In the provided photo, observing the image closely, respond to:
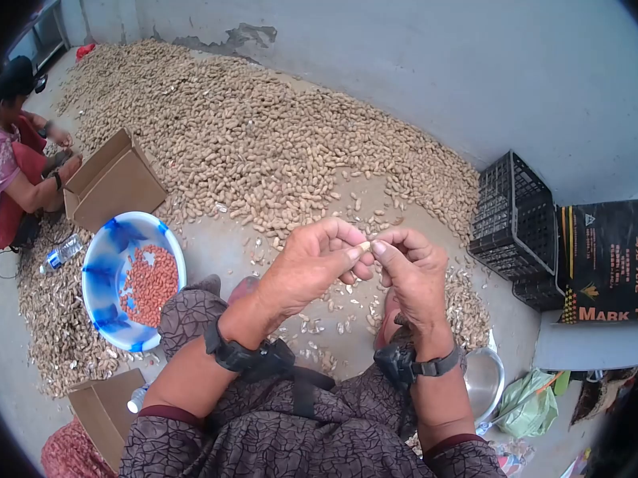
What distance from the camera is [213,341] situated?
0.638 feet

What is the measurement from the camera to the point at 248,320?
0.20 meters

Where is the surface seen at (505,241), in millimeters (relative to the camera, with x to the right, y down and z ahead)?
(626, 7, 653)

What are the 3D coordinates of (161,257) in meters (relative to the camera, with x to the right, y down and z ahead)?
(-0.463, 0.052, 0.611)

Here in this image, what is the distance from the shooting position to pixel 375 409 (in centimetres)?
32.8

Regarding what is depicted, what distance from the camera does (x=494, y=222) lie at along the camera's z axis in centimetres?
73.2

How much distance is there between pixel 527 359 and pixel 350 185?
1102 mm

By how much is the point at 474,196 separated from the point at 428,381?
0.90 m

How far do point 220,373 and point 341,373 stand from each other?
0.53 m

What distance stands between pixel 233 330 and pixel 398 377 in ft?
0.66

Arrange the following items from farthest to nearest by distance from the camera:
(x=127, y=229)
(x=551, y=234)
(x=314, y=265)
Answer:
(x=551, y=234), (x=127, y=229), (x=314, y=265)

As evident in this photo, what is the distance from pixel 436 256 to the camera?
0.767 ft

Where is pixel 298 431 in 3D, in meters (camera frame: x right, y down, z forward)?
(-0.028, 0.230, 0.226)

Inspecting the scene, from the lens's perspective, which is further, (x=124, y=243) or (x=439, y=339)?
(x=124, y=243)

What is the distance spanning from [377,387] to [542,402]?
0.86 m

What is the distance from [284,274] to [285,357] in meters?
0.10

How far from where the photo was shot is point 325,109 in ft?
2.72

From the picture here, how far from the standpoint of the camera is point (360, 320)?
69.9 cm

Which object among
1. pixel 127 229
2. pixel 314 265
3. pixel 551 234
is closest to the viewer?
pixel 314 265

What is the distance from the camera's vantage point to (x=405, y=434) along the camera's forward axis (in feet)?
0.96

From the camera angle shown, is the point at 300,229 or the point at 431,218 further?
the point at 431,218

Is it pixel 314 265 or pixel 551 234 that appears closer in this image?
pixel 314 265

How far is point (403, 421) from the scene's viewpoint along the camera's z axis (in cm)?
28.8
